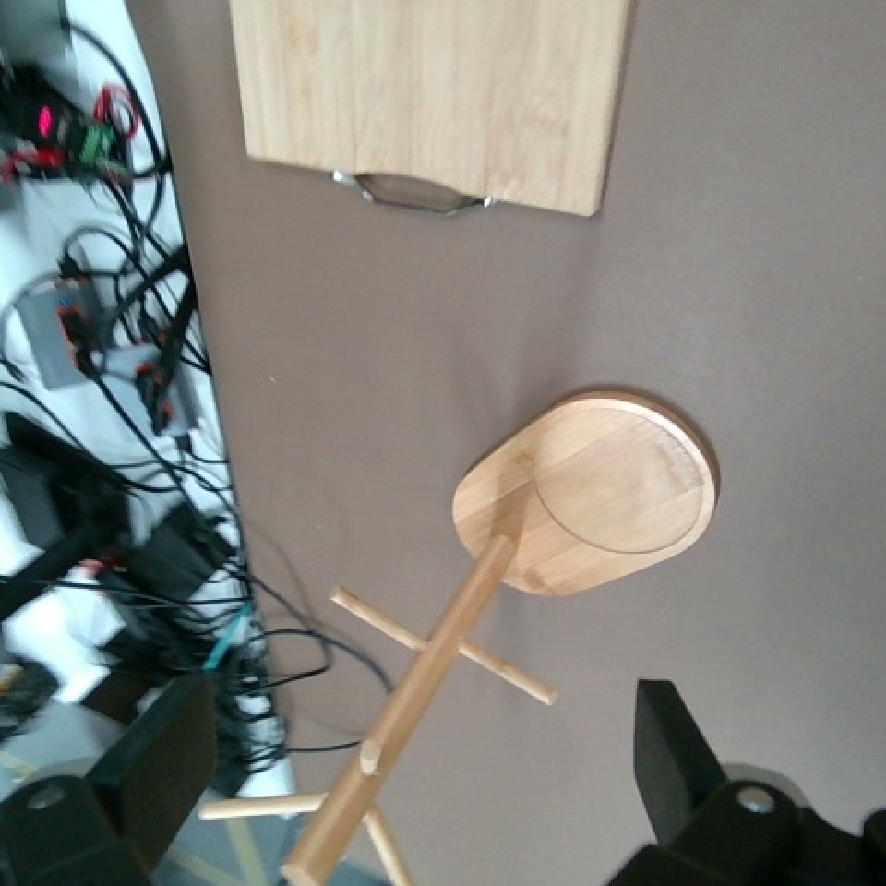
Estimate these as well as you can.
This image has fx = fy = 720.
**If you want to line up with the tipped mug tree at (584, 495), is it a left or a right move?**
Right.

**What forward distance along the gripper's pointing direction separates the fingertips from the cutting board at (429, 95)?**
26.3 centimeters.

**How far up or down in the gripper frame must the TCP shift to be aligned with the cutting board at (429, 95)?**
Up by 24.3 centimeters.

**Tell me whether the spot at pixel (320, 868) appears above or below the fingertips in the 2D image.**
Below.

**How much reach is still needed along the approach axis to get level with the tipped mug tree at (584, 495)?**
35.3 centimeters.

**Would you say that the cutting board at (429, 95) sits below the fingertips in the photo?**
No.

